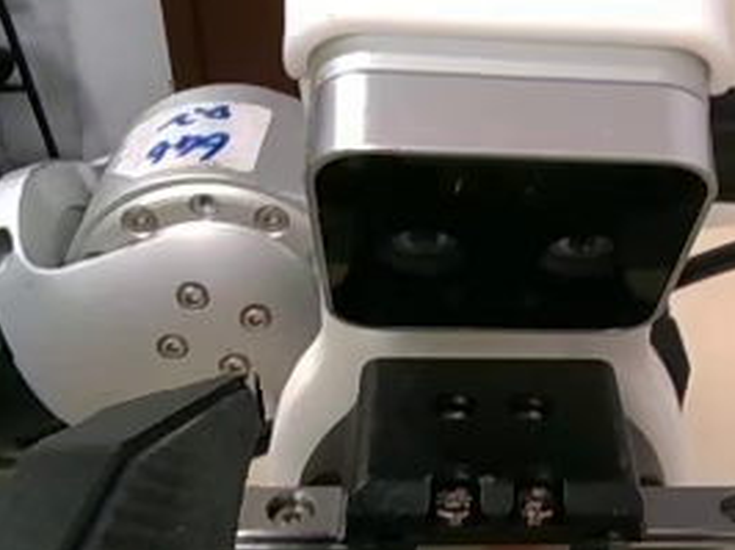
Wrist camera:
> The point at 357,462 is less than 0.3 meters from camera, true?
yes
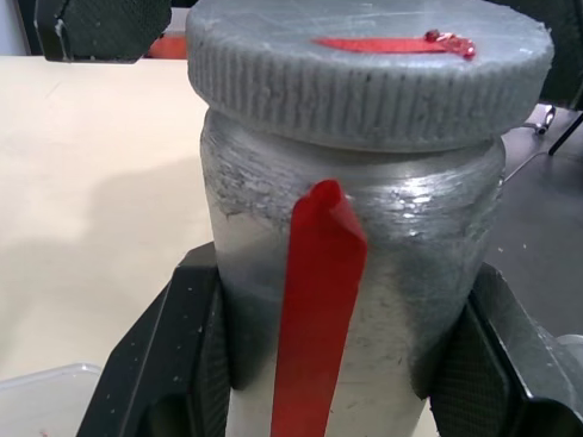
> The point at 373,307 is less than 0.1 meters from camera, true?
yes
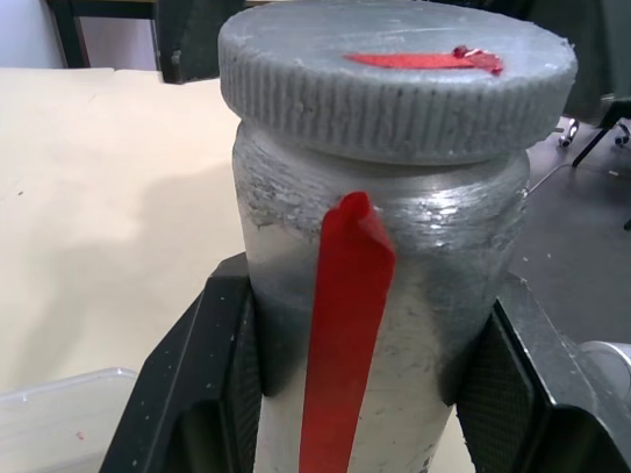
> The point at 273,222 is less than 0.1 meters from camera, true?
yes
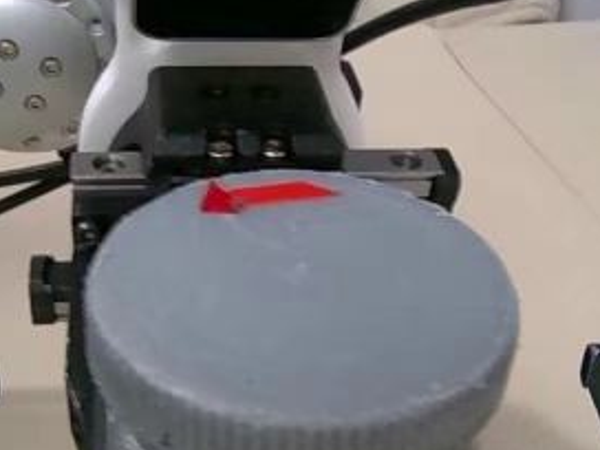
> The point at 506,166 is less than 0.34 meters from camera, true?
no
